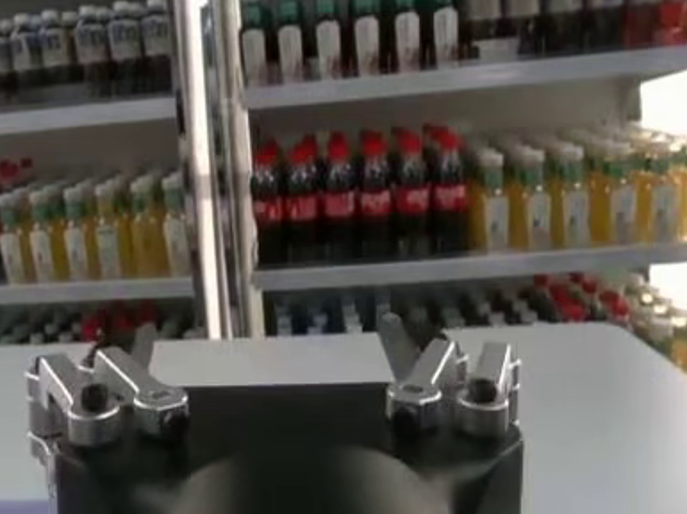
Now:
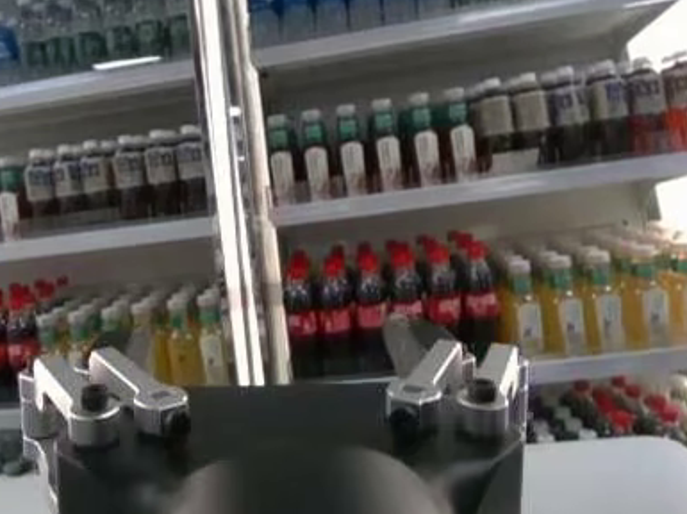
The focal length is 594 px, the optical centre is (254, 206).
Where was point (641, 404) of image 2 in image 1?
[596, 299]
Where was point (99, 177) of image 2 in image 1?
[59, 51]
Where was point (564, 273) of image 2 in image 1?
[536, 169]
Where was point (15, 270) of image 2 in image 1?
out of view
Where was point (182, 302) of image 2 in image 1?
[147, 185]
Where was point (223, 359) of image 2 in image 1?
[187, 245]
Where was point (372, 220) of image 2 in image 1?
[345, 106]
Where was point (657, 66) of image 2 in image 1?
out of view
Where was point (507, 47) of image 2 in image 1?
out of view
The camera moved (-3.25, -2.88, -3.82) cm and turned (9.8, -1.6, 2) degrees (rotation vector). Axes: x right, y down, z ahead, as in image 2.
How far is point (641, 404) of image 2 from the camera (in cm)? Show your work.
Match in image 1: (596, 299)
Lens distortion: small
With the camera's turn undone = (596, 299) rotated by (-9.8, 1.6, -2) degrees = (638, 396)
Parallax in y = 396 - 404 = -8 px, too small to triangulate
Estimated depth ≈ 111.9 cm
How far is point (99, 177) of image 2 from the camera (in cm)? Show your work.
Match in image 1: (59, 51)
Lens distortion: small
With the camera's turn undone = (59, 51) rotated by (-9.8, 1.6, -2) degrees = (79, 163)
Parallax in x = 79 - 99 = -20 px
Pixels from centre = 79 - 254 = -175 px
Depth = (focal length × move right - pixels from centre × move ahead) / parallax = (594 × (-3.25) - (-175) × (-3.82)) / (-20) = (-1930.5 - 668.5) / (-20) = -2599 / (-20) = 129.9 cm
